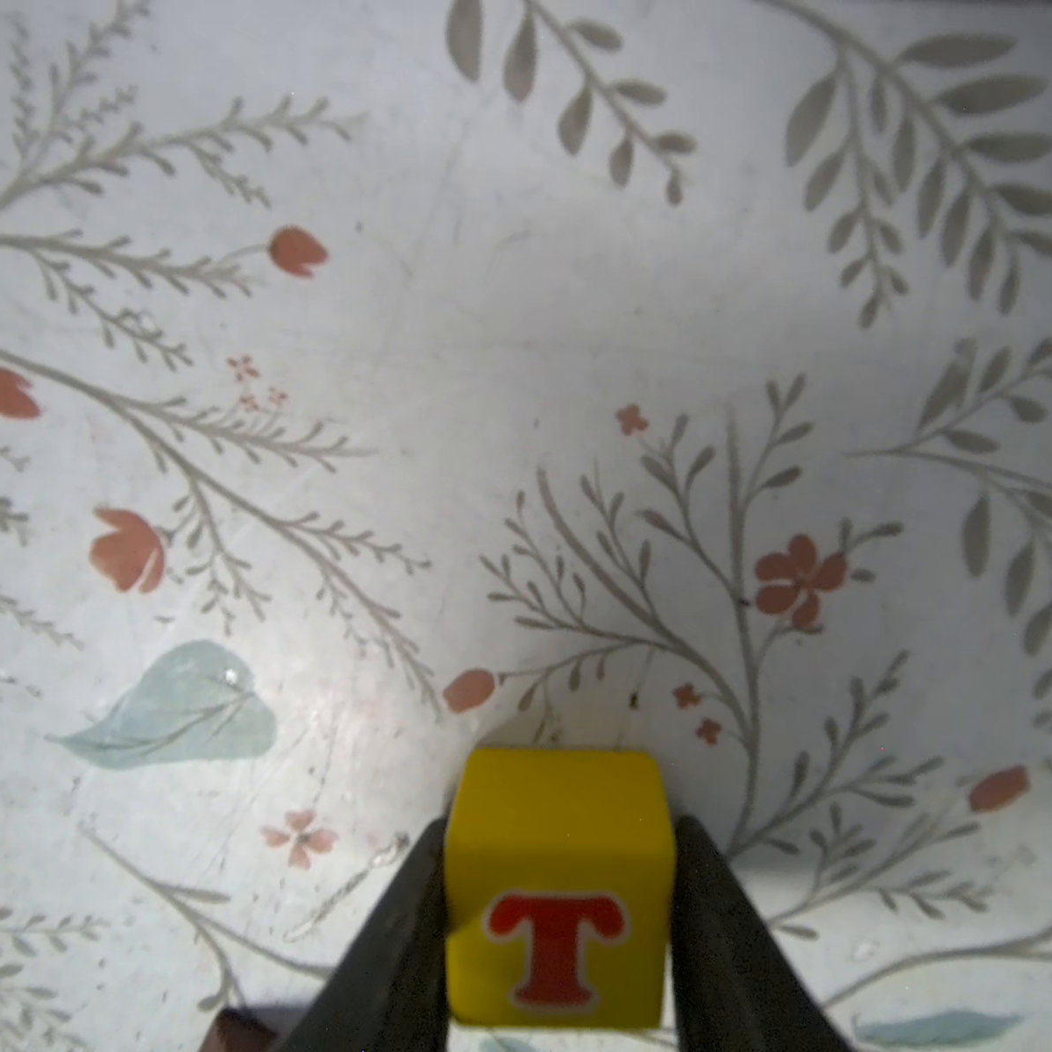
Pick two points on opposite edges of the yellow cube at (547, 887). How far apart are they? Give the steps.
Physical size ≈ 2.9 cm
Edge pixels: (446, 886), (672, 890)
Apparent size = √((672 - 446)² + (890 - 886)²) = 226 px
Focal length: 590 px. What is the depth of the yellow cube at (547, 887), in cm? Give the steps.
Distance = focal length · physical size / apparent size = 590 · 2.9 / 226 = 7.6 cm
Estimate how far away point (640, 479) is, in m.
0.083
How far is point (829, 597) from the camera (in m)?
0.086
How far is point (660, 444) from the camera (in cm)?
8.1
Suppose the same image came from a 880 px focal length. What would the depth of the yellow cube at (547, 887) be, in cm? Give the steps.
Distance = focal length · physical size / apparent size = 880 · 2.9 / 226 = 11.3 cm
